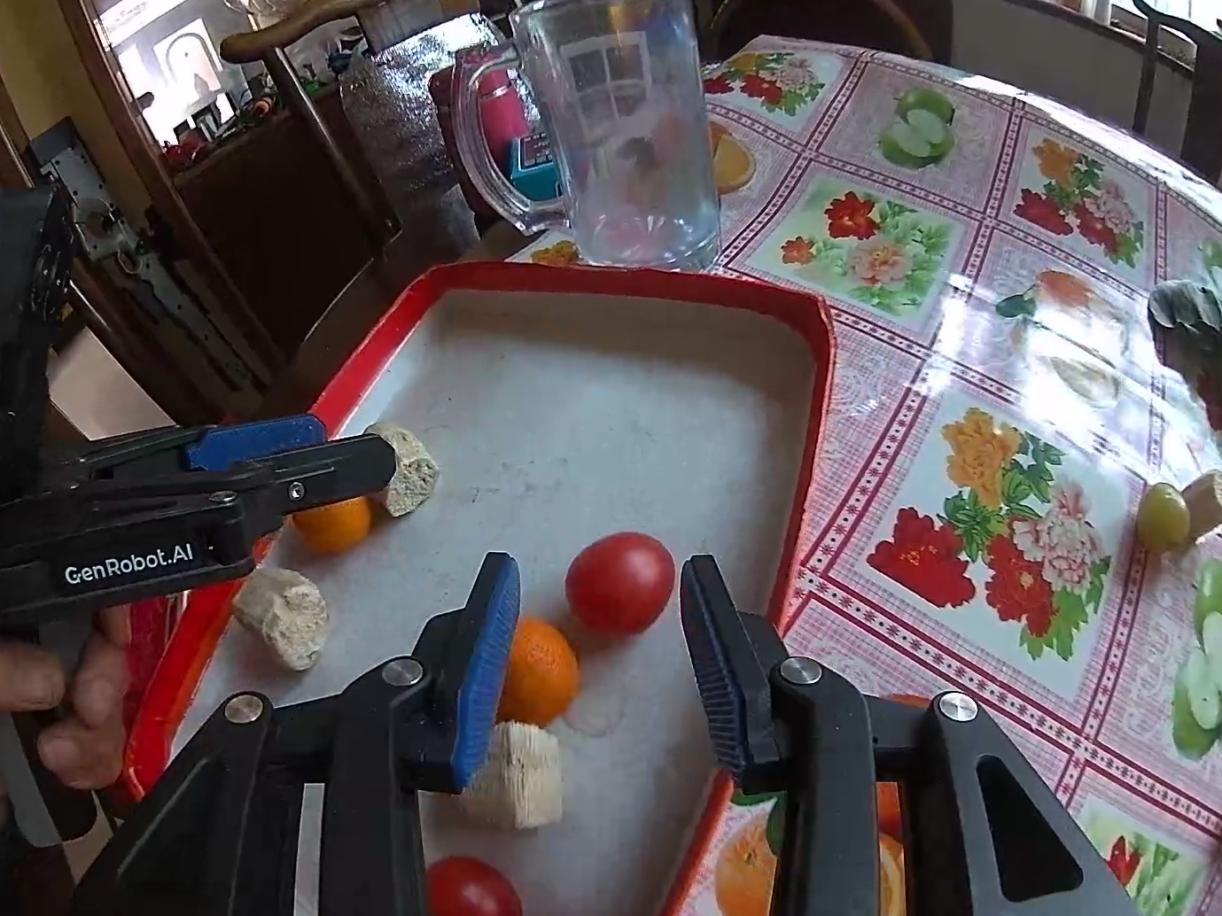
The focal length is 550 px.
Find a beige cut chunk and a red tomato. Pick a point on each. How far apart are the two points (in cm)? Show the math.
Beige cut chunk: at (278, 603), depth ≈ 16.4 cm
Red tomato: at (623, 576), depth ≈ 15.2 cm
Offset across the image ≈ 12.3 cm
Depth offset = 16.4 − 15.2 = 1.2 cm
Distance = √(offset across the image² + depth offset²) = √(12.3² + 1.2²) = 12.4 cm
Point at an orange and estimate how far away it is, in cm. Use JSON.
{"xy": [332, 528], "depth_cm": 19.4}
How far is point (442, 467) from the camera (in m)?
0.23
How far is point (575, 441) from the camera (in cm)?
21.9
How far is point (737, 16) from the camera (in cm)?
132.5
